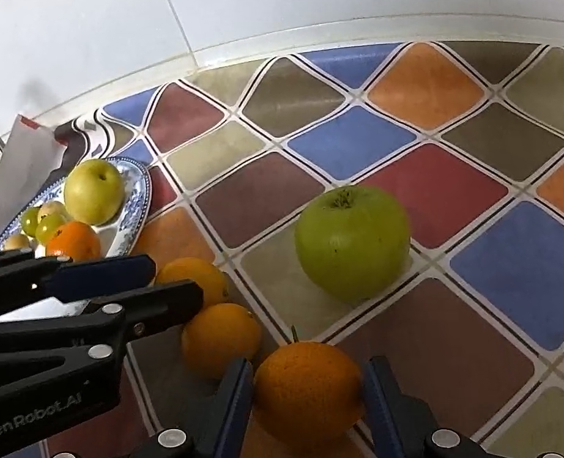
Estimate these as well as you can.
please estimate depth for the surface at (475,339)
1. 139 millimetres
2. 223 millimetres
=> 1
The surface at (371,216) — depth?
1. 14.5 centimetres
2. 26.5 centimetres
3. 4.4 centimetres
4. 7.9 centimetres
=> 1
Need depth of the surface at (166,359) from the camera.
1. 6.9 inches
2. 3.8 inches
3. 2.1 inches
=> 1
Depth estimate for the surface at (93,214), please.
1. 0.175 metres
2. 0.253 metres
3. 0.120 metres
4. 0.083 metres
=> 2
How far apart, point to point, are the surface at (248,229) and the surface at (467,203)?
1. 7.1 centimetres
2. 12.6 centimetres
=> 2
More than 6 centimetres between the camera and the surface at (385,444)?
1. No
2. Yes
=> 2
